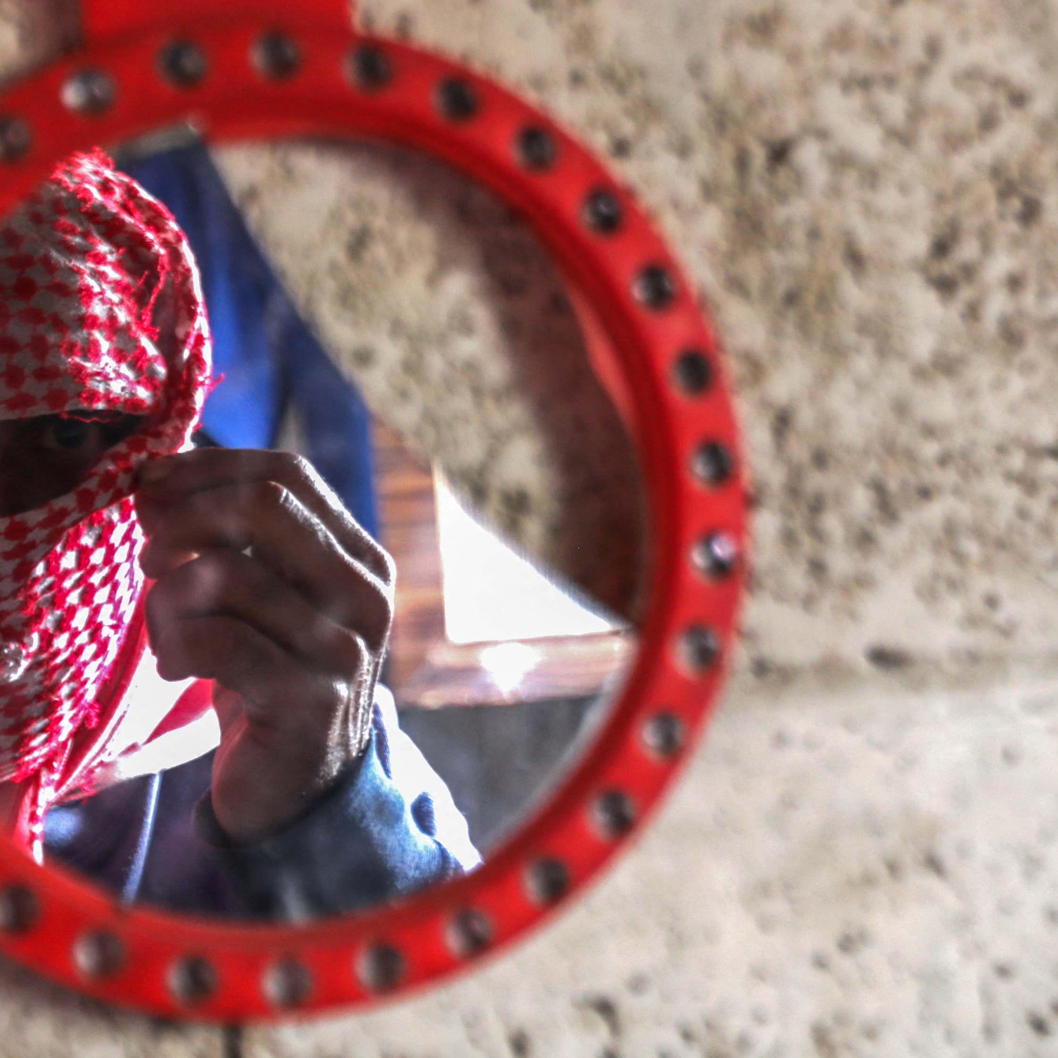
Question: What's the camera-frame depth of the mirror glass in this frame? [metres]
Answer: About 0.422 meters from the camera.

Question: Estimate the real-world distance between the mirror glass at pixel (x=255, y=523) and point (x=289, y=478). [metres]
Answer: roughly 0.012 meters

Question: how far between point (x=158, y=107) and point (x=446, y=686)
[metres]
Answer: Roughly 0.133 meters in a straight line.

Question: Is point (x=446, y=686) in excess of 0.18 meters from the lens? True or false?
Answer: True

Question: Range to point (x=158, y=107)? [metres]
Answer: Maybe 0.422 meters.

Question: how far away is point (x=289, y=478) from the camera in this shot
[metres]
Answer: About 0.427 meters.

